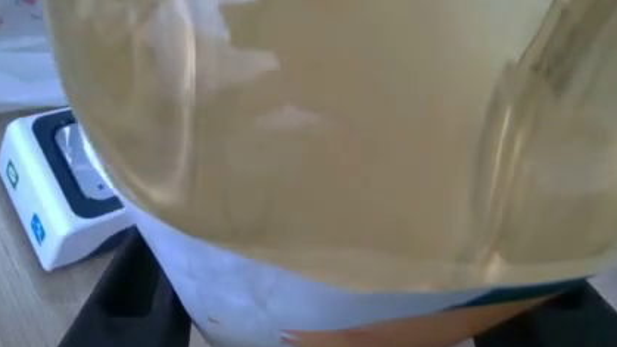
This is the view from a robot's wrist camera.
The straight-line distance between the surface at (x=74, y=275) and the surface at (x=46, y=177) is 8 centimeters.
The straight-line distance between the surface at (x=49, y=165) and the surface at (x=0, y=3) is 22 centimeters.
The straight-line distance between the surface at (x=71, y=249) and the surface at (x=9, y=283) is 5 centimeters.
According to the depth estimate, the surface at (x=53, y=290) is 31 centimeters from the camera.
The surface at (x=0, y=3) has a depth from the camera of 42 centimeters.
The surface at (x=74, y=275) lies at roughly 33 centimeters from the camera.
